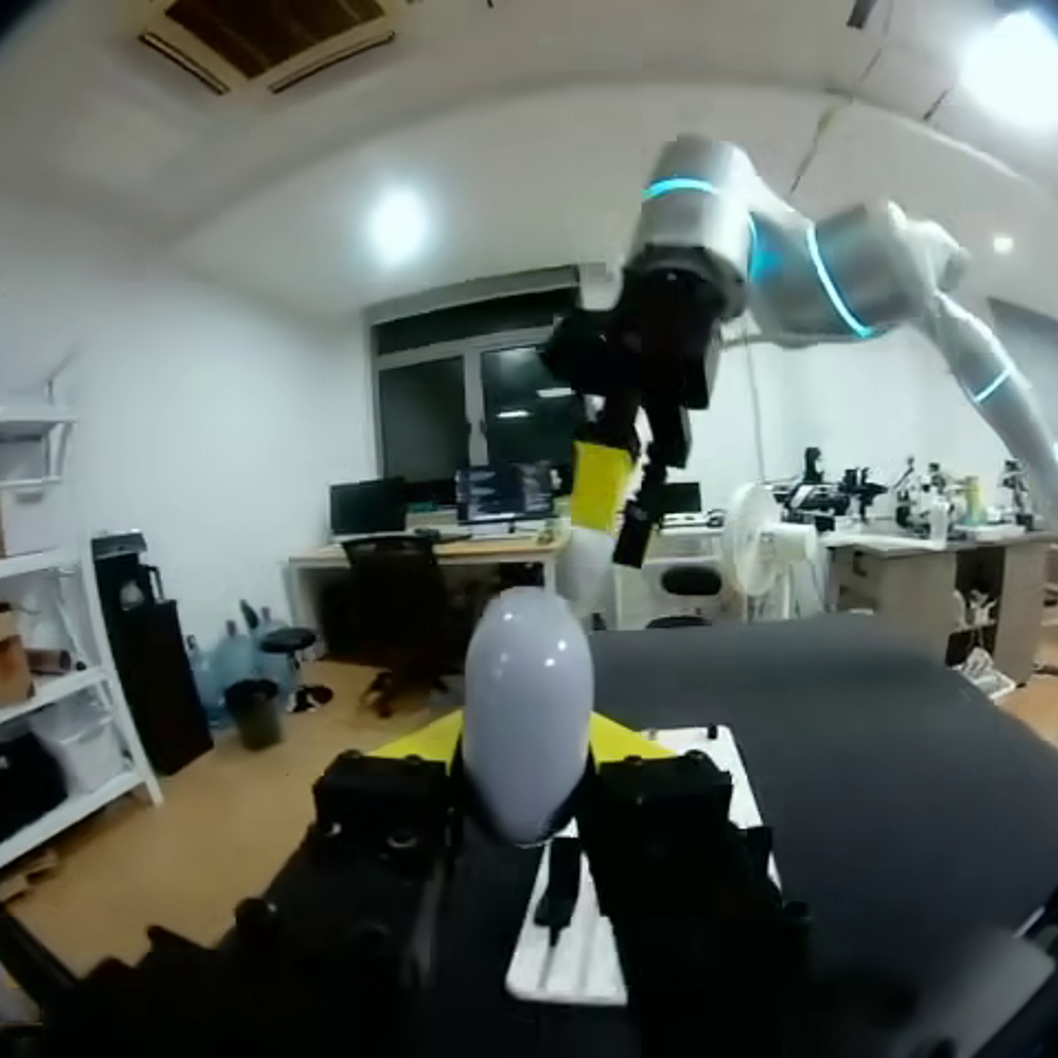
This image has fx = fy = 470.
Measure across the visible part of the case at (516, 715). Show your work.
True span ≈ 2.5 cm
Opposite edges: (463, 715), (591, 715)
Apparent span = 591 − 463 = 128 px
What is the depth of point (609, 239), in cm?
240.6
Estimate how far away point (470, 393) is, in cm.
324.1
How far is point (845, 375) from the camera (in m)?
2.31
